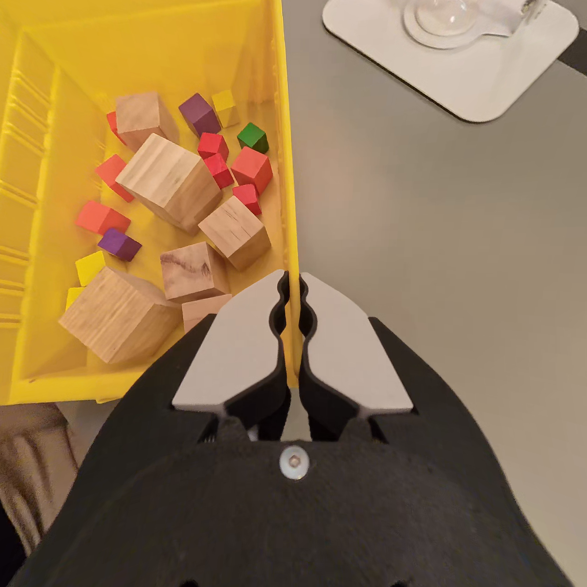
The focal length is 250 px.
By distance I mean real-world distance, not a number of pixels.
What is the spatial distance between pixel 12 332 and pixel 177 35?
0.851 feet

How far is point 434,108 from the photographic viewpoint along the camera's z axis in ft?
0.81

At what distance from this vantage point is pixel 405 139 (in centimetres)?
24.3

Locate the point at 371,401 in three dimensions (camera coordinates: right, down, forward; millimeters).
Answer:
(21, 28, 65)

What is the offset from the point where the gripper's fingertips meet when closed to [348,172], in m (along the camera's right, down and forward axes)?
(0.053, -0.108, 0.097)

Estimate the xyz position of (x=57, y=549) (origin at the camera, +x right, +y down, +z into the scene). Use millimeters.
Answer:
(-40, 43, 41)

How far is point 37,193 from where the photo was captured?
0.19m

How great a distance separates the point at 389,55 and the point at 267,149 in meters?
0.17

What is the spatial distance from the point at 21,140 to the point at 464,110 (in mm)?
379

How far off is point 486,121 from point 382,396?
304mm

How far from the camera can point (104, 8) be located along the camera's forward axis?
184mm

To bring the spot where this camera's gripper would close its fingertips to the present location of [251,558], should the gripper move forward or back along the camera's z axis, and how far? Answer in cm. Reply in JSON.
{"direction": "back", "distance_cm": 10.5}

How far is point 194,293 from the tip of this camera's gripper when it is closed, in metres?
0.08

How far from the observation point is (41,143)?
19.6 centimetres

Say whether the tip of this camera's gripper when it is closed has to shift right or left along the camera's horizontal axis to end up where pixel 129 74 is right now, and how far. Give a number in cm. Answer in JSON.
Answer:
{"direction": "left", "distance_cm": 15.1}

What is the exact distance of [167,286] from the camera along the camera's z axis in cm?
18.2

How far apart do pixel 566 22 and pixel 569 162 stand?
15.6 cm

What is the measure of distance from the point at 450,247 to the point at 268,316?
0.20 meters

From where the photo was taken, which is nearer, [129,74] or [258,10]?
[258,10]

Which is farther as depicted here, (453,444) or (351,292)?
(351,292)

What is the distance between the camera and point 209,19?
0.19 metres

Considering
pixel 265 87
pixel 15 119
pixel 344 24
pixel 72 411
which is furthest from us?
pixel 344 24

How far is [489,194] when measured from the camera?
8.90 inches

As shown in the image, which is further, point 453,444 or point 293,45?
point 293,45

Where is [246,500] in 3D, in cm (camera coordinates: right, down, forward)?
(-0.8, 3.7, 4.4)

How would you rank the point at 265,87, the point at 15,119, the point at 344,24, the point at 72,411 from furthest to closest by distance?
the point at 344,24 > the point at 265,87 > the point at 72,411 > the point at 15,119

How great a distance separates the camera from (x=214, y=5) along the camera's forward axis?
186 mm
